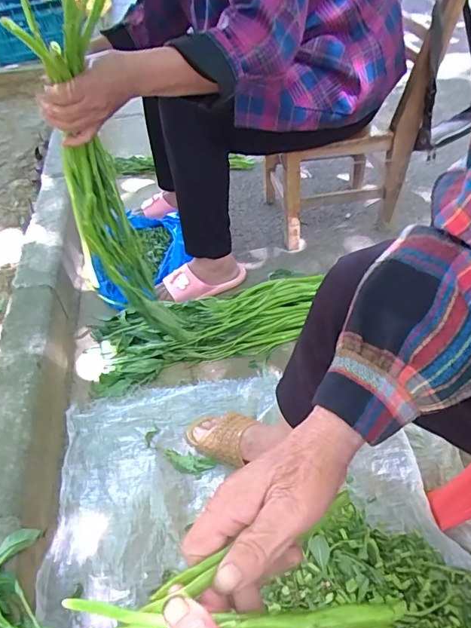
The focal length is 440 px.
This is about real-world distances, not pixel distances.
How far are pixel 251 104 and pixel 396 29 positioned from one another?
11.54 inches

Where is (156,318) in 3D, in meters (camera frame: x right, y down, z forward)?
(-0.145, 0.010, 0.805)

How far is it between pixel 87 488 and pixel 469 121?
1159 mm

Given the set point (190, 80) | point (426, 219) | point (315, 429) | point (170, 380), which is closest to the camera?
point (315, 429)

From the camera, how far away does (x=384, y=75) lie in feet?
2.826

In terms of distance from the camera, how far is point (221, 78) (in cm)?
62.5

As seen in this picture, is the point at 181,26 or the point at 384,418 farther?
the point at 181,26

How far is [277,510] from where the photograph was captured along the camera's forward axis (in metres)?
0.236

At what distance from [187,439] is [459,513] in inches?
17.62

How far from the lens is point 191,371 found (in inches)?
36.21

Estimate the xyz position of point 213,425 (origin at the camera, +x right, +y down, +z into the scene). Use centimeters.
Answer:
(-4.0, 20.1, 77.8)

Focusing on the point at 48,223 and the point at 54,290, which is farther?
the point at 48,223

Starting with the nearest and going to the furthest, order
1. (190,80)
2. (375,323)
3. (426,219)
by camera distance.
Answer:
(375,323) → (190,80) → (426,219)

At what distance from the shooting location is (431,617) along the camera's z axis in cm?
56.1

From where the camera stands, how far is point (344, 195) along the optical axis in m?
1.120

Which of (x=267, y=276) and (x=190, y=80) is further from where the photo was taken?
(x=267, y=276)

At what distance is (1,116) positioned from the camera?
74.61 inches

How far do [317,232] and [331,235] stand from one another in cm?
4.2

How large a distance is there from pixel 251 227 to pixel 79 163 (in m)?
0.687

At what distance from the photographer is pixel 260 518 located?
23.9 centimetres

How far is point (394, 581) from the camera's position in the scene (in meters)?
0.592

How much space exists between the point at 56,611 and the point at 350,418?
1.936ft

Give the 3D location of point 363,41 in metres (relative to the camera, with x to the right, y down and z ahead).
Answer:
(0.230, -0.489, 0.831)
